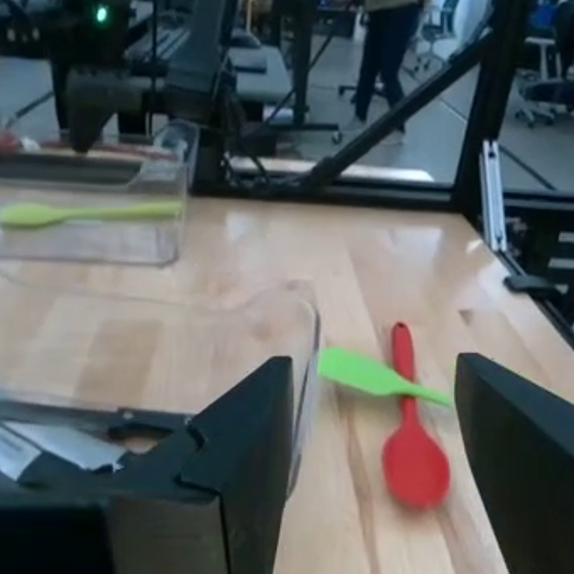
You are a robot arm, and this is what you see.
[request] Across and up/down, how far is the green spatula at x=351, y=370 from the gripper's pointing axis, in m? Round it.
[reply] 0.01 m to the right / 0.14 m down
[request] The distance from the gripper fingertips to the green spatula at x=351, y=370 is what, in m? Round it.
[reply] about 0.28 m
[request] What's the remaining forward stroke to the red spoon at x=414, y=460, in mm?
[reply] about 178 mm
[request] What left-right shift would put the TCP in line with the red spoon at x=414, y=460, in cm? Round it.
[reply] 5 cm to the right
